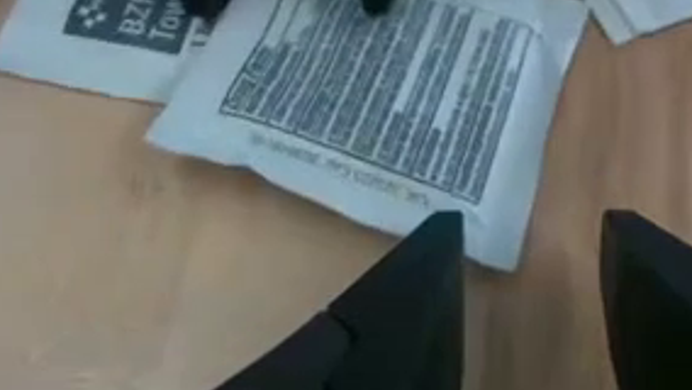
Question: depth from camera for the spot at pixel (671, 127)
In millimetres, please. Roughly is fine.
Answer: I'd estimate 121 millimeters.

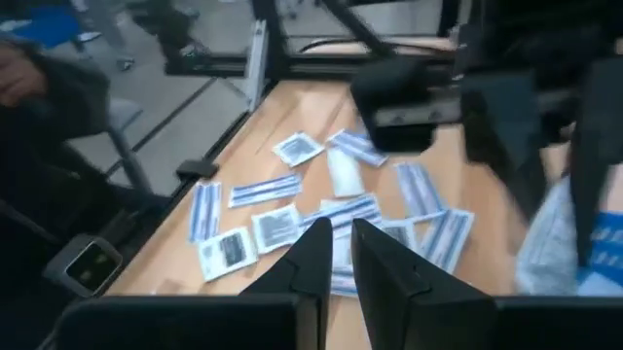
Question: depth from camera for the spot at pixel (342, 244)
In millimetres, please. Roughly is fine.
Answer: I'd estimate 320 millimeters.

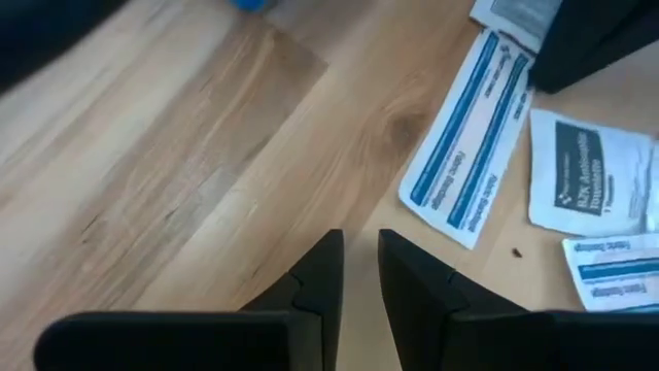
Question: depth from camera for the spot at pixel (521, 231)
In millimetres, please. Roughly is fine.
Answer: I'd estimate 112 millimeters.

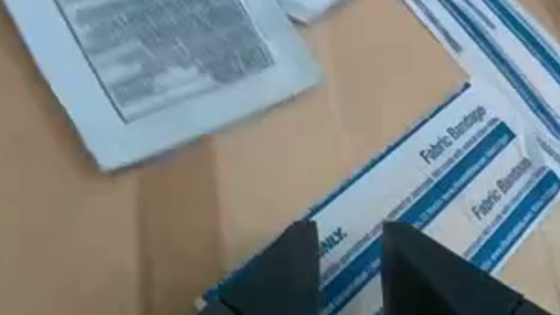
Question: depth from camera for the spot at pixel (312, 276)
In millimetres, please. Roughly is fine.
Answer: I'd estimate 86 millimeters.

